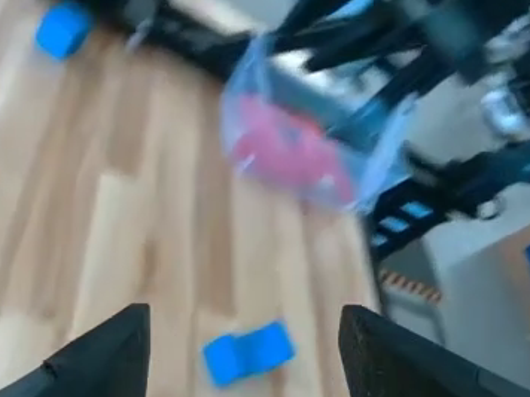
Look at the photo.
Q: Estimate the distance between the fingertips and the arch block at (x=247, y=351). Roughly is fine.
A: Approximately 25 centimeters
